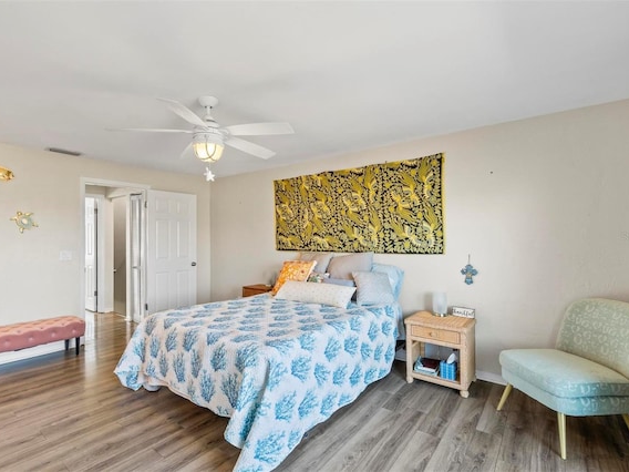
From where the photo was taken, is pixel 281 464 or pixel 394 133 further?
pixel 394 133

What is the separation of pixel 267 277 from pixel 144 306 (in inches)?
73.6

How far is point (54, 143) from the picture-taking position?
11.6 ft

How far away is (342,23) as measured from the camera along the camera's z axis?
162cm

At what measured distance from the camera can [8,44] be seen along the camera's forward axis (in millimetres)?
1730

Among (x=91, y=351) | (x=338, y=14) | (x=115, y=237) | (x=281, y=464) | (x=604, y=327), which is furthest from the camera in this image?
(x=115, y=237)

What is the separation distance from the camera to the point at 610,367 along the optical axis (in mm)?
2231

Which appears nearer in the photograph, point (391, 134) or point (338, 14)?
point (338, 14)

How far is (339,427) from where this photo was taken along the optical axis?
7.71 feet

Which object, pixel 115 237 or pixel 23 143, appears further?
pixel 115 237

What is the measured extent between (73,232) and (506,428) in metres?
4.95

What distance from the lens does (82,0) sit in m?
1.42

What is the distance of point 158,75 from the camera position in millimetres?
2064

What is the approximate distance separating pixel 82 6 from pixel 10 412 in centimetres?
295

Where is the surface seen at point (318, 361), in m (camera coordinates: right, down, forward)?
(0.02, 0.84, 2.19)

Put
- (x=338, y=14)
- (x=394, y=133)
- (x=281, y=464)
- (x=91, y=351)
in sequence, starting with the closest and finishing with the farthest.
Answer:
(x=338, y=14), (x=281, y=464), (x=394, y=133), (x=91, y=351)

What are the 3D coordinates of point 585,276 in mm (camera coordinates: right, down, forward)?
(2173, 324, 2691)

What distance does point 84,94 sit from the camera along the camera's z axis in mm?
2344

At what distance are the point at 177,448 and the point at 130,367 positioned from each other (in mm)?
992

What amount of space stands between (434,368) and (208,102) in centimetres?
296

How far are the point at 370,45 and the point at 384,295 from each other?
2.17 meters

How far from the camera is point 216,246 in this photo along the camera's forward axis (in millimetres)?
5593

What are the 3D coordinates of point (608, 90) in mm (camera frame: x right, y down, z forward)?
(2107, -1045, 2406)
